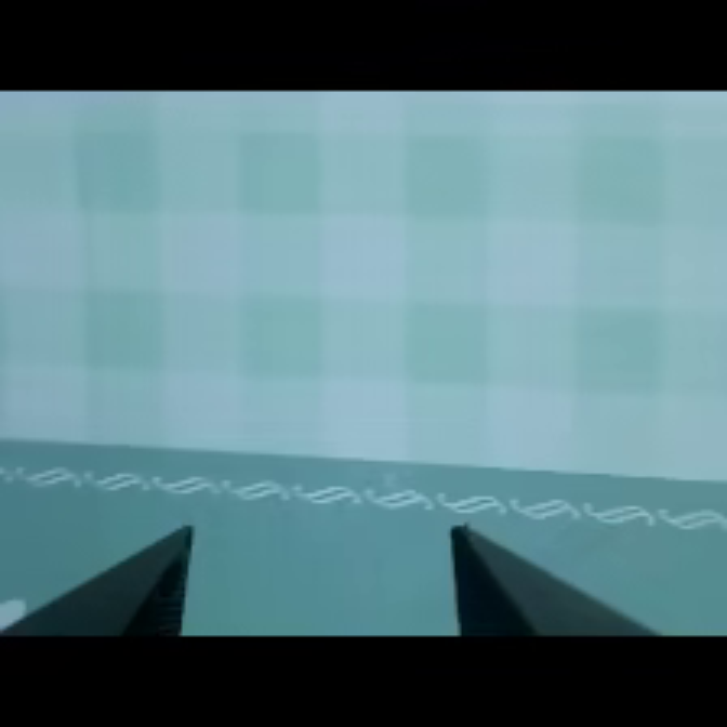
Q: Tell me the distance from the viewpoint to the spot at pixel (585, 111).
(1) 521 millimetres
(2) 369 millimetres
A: (2) 369 millimetres
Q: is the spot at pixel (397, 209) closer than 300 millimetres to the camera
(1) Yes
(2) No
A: (2) No
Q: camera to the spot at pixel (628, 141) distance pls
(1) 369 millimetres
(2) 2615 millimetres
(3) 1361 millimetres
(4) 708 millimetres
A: (1) 369 millimetres
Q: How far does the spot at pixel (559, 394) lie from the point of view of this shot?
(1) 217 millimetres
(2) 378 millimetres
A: (2) 378 millimetres
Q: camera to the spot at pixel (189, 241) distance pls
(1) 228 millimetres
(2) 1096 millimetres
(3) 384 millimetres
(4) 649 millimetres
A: (3) 384 millimetres
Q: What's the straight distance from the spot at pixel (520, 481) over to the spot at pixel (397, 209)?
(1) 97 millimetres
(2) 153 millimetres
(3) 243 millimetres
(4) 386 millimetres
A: (2) 153 millimetres
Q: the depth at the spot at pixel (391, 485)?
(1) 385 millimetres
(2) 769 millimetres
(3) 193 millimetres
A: (1) 385 millimetres
